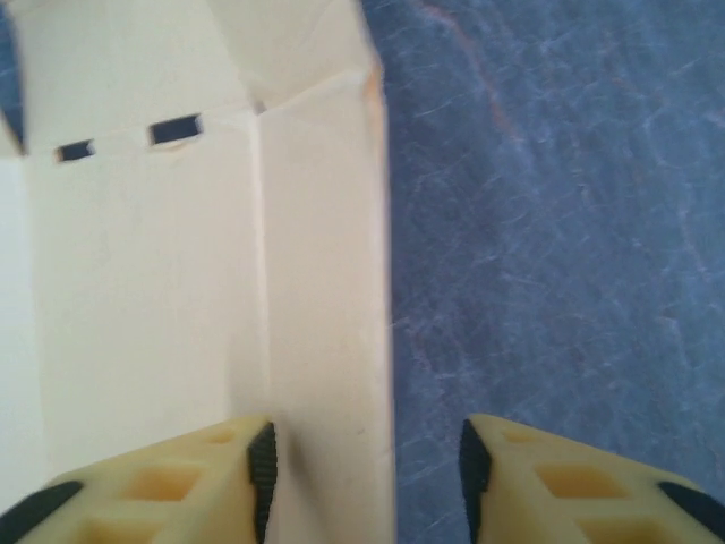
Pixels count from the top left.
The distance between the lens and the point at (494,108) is 23.2 cm.
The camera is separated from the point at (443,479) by 20.9 cm.
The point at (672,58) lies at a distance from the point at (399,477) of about 29.6 cm.
